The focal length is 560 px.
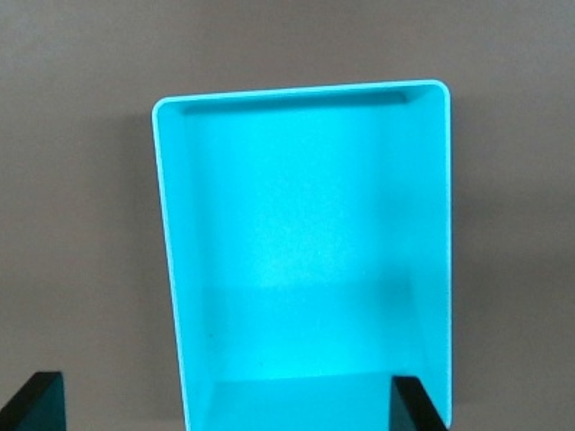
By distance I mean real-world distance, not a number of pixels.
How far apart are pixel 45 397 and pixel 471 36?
495mm

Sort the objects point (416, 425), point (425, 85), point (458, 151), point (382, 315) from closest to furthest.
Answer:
point (416, 425), point (425, 85), point (458, 151), point (382, 315)

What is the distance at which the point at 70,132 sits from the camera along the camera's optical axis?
0.527 m

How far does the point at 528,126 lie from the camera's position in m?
0.539

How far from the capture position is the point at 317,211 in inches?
21.67

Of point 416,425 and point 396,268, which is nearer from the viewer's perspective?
point 416,425

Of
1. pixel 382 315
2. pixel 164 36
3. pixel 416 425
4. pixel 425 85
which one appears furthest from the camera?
pixel 382 315

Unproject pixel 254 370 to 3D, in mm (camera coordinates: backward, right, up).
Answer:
(-588, -35, -161)

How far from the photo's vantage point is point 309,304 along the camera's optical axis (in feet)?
1.880

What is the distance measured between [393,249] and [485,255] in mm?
93

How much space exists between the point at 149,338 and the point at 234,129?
233 mm

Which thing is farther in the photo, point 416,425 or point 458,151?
point 458,151

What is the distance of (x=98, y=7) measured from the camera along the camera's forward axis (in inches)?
19.75

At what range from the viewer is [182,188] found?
1.670ft

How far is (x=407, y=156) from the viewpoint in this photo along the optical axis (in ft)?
1.750

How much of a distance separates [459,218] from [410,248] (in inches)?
2.25

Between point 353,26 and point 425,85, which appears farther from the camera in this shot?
point 353,26

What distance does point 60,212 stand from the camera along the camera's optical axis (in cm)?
54.4

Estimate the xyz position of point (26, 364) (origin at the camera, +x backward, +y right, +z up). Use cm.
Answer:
(-57.8, -27.4, -15.6)

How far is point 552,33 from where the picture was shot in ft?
1.706

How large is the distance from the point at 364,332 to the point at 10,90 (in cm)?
42.5

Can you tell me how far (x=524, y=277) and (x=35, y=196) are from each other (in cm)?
49.7

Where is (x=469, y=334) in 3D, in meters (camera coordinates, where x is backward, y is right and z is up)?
(-0.584, 0.187, -0.122)
